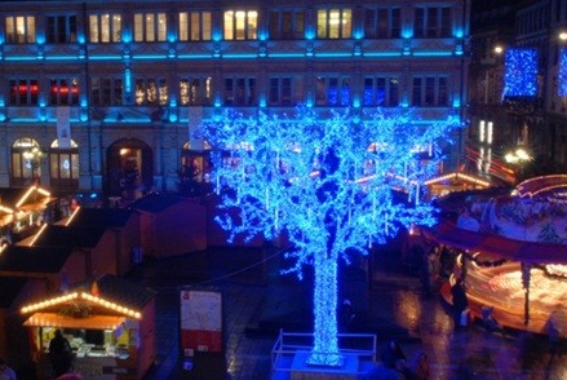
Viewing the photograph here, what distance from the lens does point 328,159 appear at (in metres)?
24.6

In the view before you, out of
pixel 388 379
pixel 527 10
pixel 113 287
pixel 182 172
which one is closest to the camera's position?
pixel 388 379

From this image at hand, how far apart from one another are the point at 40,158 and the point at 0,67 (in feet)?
20.8

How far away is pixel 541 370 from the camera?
20554 millimetres

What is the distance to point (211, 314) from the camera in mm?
18460

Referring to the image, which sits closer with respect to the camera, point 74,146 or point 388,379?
point 388,379

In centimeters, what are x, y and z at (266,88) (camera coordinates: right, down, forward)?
(-97, -578, 4683)

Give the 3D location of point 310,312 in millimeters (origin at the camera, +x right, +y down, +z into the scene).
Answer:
(770, 3505, 23637)

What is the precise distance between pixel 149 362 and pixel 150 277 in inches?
392

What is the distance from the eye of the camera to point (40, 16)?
47.5 metres

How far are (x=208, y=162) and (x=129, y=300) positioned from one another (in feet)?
94.5

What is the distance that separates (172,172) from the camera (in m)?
48.1

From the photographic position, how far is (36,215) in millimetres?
34620

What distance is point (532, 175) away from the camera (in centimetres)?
4299

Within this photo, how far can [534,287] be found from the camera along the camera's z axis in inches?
1054

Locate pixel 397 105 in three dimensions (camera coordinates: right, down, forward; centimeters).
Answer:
(628, -470, 4622)

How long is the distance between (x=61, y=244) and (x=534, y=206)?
14378 mm

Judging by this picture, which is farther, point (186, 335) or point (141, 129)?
point (141, 129)

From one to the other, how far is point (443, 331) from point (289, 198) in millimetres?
7239

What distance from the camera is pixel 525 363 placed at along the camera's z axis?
68.7ft

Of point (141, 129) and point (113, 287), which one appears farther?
point (141, 129)

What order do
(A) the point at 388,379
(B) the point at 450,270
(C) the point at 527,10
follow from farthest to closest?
1. (C) the point at 527,10
2. (B) the point at 450,270
3. (A) the point at 388,379

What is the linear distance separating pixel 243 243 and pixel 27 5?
23.1 meters
